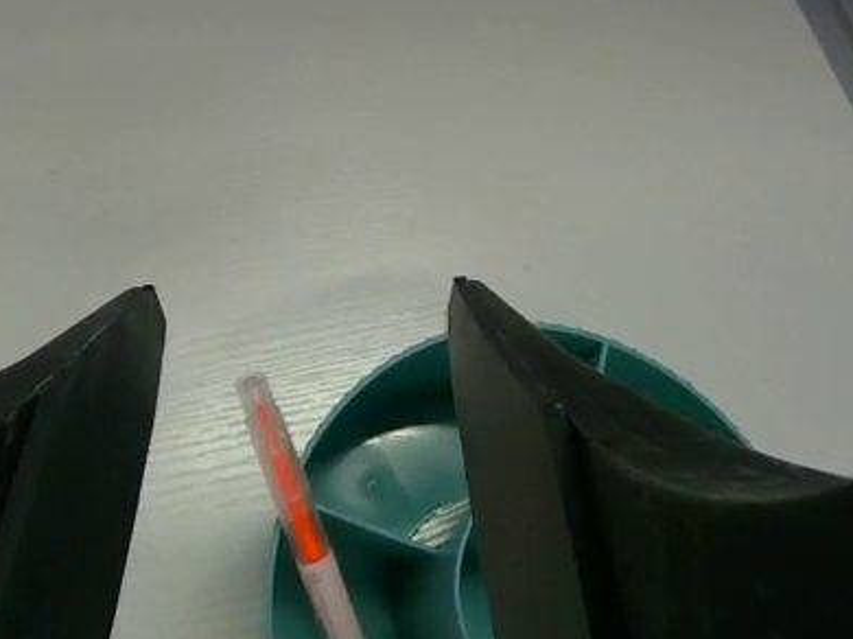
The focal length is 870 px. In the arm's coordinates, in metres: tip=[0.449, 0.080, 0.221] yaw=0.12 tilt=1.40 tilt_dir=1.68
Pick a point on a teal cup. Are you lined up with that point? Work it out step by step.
Teal cup: pixel (401, 392)
Spot straight below the gripper: (296, 429)
Offset right in the image ≈ 0.031 m
Offset up in the image ≈ 0.018 m
Image right, in the arm's axes = (cos(yaw), sin(yaw)) = (cos(0.12), sin(0.12)) = (0.993, 0.120)
Image up, in the arm's axes = (-sin(yaw), cos(yaw)) = (-0.120, 0.993)
Move = offset right · image right + offset up · image up = 0.031 · (0.993, 0.120) + 0.018 · (-0.120, 0.993) = (0.029, 0.022) m
New position = tip + move = (0.449, 0.080) + (0.029, 0.022) = (0.478, 0.102) m
Length of the move = √(0.029² + 0.022²) = 0.036 m
Lined up (within 0.02 m)? 0.036 ≥ 0.02, so no
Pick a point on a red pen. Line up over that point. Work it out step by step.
Red pen: pixel (300, 532)
Spot straight below the gripper: (296, 429)
Offset right in the image ≈ 0.001 m
Offset up in the image ≈ -0.023 m
Image right, in the arm's axes = (cos(yaw), sin(yaw)) = (cos(0.12), sin(0.12)) = (0.993, 0.120)
Image up, in the arm's axes = (-sin(yaw), cos(yaw)) = (-0.120, 0.993)
Move = offset right · image right + offset up · image up = 0.001 · (0.993, 0.120) + (-0.023) · (-0.120, 0.993) = (0.004, -0.023) m
New position = tip + move = (0.449, 0.080) + (0.004, -0.023) = (0.453, 0.057) m
Length of the move = √(0.004² + (-0.023)²) = 0.023 m
Already lined up (within 0.02 m)? 0.023 ≥ 0.02, so no
